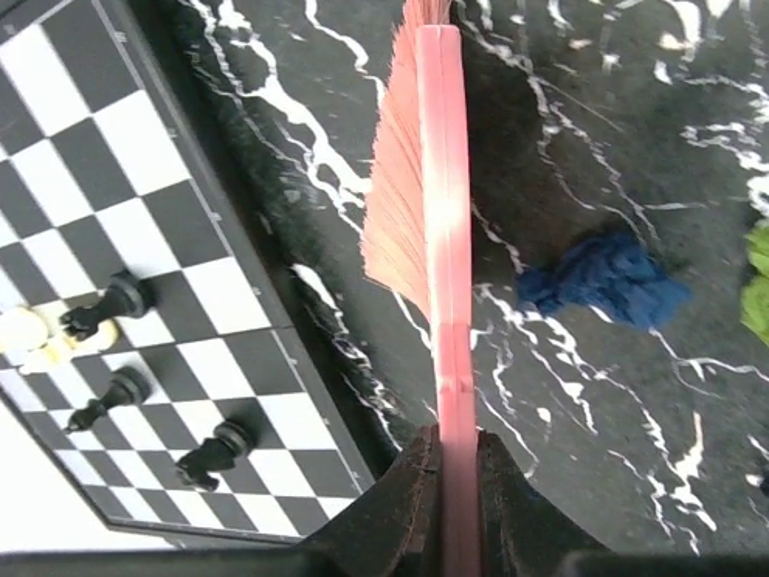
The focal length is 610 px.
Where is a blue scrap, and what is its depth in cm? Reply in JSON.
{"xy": [610, 273], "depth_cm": 20.3}
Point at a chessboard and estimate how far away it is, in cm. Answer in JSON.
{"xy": [106, 183], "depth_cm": 26.9}
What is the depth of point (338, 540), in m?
0.079
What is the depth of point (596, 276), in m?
0.205
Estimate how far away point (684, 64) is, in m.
0.176
